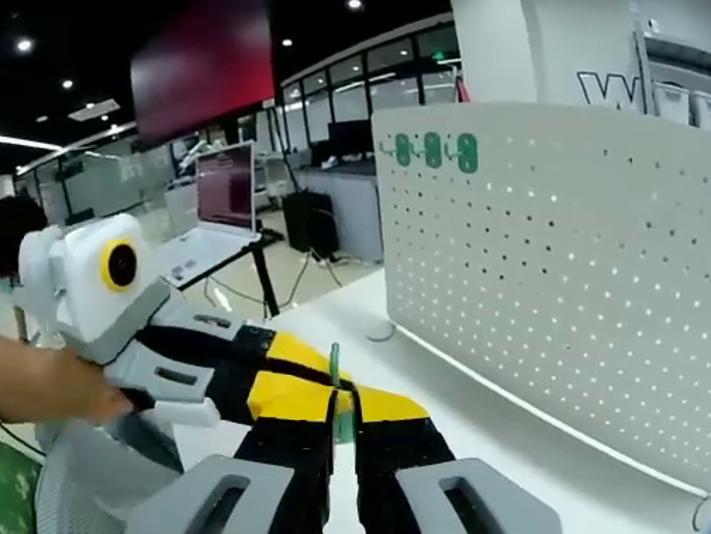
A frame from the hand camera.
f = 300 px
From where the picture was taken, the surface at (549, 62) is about 1.6 m away.
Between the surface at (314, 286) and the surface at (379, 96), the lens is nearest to the surface at (314, 286).
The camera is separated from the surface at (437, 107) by 0.3 m.
